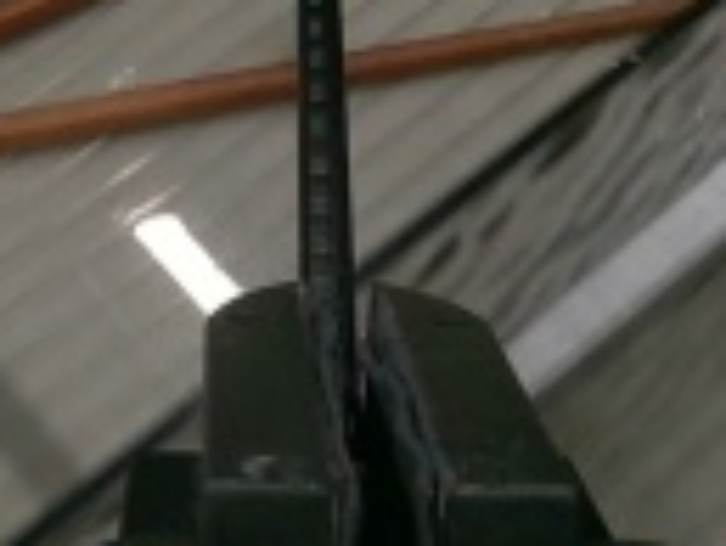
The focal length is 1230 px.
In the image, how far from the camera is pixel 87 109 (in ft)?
0.839

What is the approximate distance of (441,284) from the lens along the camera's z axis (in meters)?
0.183

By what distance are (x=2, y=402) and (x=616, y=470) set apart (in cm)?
11.5

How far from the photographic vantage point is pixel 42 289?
241 millimetres

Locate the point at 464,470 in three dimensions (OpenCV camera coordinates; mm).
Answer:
(6, 12, 74)

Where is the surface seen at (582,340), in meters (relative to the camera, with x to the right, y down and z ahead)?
(0.041, 0.013, 0.240)

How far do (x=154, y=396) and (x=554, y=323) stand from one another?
0.078 metres

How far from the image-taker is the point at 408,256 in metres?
0.164

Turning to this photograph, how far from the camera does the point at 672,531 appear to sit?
0.222 m

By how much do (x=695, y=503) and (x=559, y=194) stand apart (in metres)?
0.068

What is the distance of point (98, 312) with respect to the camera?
239 mm

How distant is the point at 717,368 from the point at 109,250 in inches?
4.72

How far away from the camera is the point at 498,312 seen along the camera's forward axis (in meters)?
0.219

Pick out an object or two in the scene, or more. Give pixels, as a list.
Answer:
- stick [317, 42]

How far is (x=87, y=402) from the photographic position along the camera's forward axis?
0.229 m
